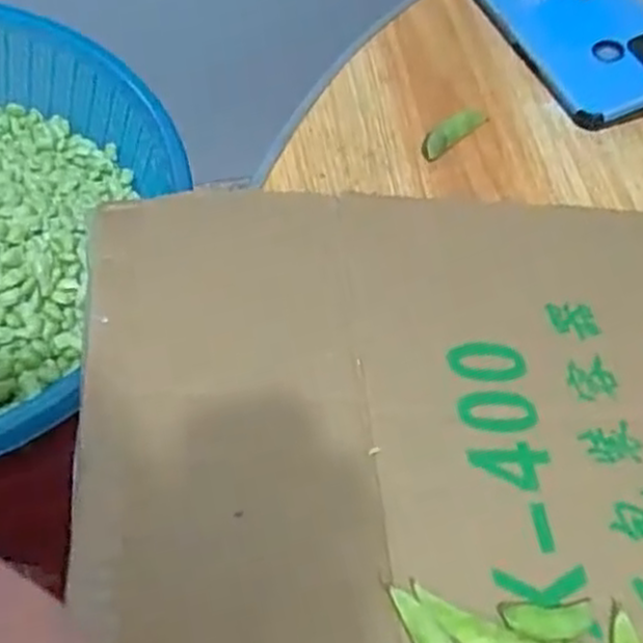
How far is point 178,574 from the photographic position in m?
0.292

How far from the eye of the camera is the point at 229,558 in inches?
11.85

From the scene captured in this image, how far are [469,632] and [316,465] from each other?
0.079 metres

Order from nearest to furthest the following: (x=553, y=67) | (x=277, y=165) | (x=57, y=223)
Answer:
(x=277, y=165) → (x=553, y=67) → (x=57, y=223)

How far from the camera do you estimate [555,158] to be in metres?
0.458

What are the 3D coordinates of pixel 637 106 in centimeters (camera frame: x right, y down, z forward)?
(17.5, -12.1, 46.5)

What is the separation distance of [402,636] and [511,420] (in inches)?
4.05

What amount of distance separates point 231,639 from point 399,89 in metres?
0.305

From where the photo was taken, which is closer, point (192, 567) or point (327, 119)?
point (192, 567)

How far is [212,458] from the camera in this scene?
0.315 metres

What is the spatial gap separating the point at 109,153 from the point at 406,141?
0.991ft

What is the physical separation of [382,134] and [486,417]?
169 millimetres

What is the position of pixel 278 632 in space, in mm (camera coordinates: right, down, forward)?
(-16, 108, 291)

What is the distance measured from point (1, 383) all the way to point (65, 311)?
0.198ft

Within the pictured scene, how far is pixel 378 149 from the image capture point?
1.421 feet

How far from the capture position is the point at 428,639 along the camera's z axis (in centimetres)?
29.3

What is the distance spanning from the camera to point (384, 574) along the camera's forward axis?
1.013 ft

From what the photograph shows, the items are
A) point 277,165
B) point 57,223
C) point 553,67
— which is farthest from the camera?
point 57,223

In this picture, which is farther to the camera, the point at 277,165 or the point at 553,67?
the point at 553,67

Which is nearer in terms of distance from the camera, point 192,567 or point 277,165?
point 192,567

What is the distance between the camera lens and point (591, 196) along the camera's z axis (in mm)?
446

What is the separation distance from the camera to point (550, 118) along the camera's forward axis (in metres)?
0.470

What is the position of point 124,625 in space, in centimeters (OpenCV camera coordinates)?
(-6.8, 10.3, 27.9)
